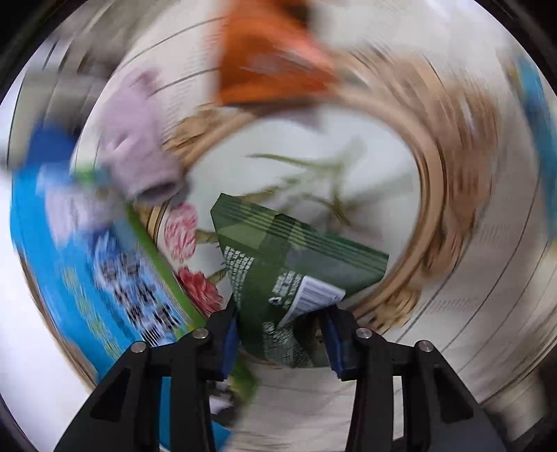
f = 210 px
> If you stretched a string from the point at (115, 342) straight to the point at (449, 277), how long would it be, in cm?
22.1 cm
> If you stretched a string from the point at (453, 292) straight to the point at (413, 252), how long would it be, in cm?
4.3 cm
> If you stretched a string from the point at (309, 152) straight to the point at (249, 209), how long would it be, in cm?
3.9 cm
> camera to the point at (407, 80) distance pls
In cm, please.
6.8 cm
